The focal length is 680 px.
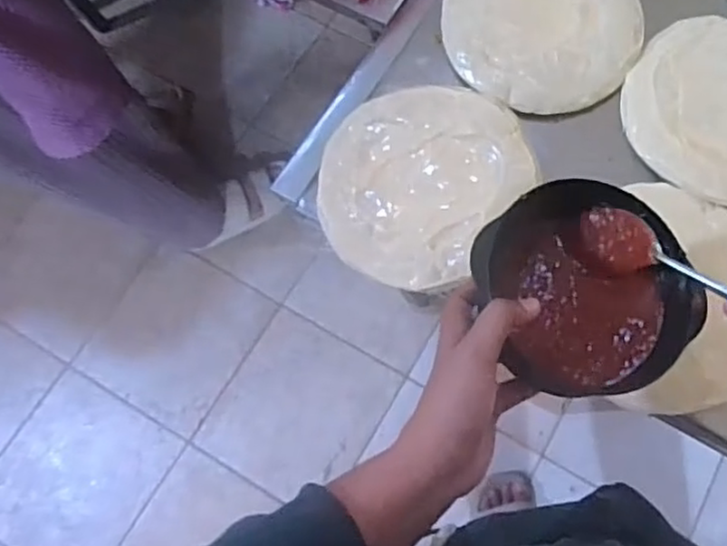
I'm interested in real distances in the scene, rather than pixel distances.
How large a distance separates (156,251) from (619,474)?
1.05 m

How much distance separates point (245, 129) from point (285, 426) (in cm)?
68.9

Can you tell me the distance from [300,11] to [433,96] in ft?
3.77

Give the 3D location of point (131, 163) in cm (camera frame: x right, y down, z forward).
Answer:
(-44.5, -23.3, 150.2)

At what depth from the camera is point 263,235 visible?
5.055 ft

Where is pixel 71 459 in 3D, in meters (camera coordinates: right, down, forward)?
(-0.537, 0.346, 1.561)

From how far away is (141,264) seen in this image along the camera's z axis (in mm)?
1595

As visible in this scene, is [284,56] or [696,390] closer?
[696,390]

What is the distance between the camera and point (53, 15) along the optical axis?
1.02m

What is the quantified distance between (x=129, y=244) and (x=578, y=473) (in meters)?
1.03

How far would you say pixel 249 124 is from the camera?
1690 mm

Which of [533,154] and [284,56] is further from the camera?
[284,56]

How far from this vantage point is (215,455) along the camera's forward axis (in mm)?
1475

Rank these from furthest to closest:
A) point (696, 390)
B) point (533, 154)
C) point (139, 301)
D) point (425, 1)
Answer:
point (139, 301) → point (425, 1) → point (533, 154) → point (696, 390)

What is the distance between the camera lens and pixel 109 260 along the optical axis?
160.7 centimetres

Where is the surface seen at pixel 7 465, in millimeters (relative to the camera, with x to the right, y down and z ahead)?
(-660, 357, 1594)

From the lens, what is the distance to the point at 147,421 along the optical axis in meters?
1.53

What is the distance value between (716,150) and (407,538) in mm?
444

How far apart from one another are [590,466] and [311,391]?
56.5 centimetres

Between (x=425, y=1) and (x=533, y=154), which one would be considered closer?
(x=533, y=154)

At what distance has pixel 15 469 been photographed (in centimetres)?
158.7

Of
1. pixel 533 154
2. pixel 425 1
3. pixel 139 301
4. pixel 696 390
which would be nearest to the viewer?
pixel 696 390

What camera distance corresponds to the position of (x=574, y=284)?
0.47 metres
